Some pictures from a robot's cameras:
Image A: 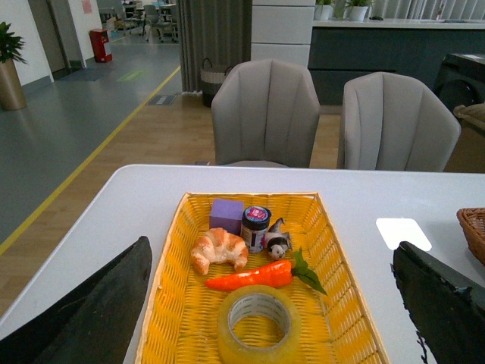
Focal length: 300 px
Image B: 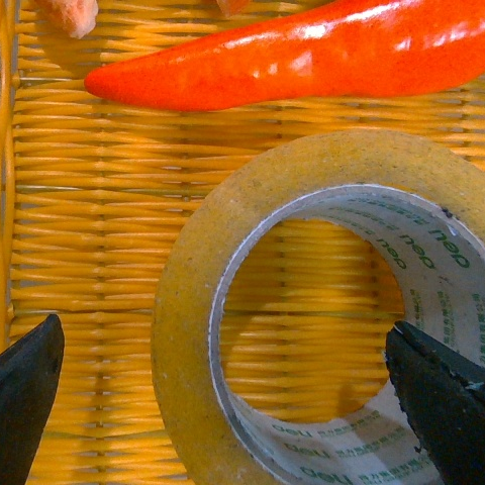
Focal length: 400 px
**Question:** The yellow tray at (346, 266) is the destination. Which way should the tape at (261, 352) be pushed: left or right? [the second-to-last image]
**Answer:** right

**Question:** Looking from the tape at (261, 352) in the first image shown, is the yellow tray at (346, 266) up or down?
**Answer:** up

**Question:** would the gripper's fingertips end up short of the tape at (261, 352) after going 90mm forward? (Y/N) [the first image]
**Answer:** Y

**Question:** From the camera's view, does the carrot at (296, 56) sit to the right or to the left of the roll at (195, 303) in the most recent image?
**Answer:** right

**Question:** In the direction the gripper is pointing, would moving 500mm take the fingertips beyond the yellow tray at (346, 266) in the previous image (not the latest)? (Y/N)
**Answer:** Y

